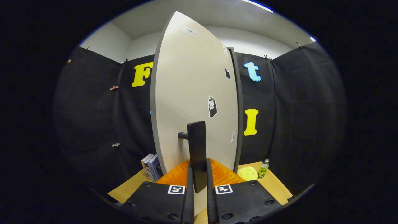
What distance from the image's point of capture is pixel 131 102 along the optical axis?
33.36 inches

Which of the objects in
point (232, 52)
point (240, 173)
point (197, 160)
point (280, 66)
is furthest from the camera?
point (280, 66)

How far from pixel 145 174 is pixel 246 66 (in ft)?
4.869

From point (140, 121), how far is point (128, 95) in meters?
0.351

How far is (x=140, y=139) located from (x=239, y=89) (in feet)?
3.162

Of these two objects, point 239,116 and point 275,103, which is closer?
point 239,116

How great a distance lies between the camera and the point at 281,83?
76.4 cm

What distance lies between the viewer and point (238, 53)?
2.816 ft

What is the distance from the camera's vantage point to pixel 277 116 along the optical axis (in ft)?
2.836

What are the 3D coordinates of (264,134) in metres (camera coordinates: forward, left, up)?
(0.905, -0.654, -0.224)

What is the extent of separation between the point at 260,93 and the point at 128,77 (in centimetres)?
142.5

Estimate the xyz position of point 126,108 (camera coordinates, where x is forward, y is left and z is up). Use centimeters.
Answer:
(82.4, 74.4, 8.8)

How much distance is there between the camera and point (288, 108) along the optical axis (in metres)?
0.726

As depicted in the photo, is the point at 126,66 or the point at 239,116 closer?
the point at 239,116

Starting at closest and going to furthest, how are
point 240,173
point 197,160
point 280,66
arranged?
1. point 197,160
2. point 240,173
3. point 280,66

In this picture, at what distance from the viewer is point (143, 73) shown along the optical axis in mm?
864

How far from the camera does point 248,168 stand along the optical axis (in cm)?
53.5

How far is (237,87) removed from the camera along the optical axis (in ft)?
1.168

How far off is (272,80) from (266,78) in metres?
0.088

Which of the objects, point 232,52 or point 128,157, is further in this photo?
point 128,157

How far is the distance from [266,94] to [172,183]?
1.116m

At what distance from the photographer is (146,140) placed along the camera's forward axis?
0.857 m

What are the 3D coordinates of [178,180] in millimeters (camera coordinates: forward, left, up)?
(83, 23, -76)
